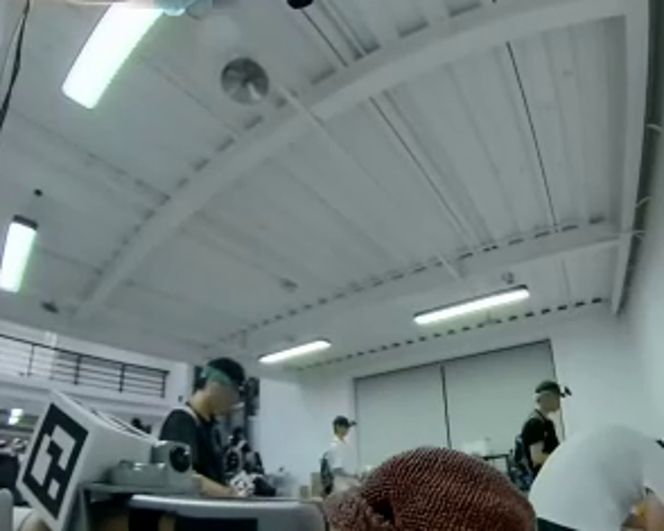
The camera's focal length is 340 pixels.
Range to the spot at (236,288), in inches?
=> About 156.3in
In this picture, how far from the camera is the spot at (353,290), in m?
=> About 3.949m
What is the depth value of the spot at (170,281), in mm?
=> About 3815mm
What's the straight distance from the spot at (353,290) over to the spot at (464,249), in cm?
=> About 135.6cm
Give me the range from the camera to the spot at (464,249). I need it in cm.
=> About 311.8cm
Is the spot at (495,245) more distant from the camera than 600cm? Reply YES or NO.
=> NO
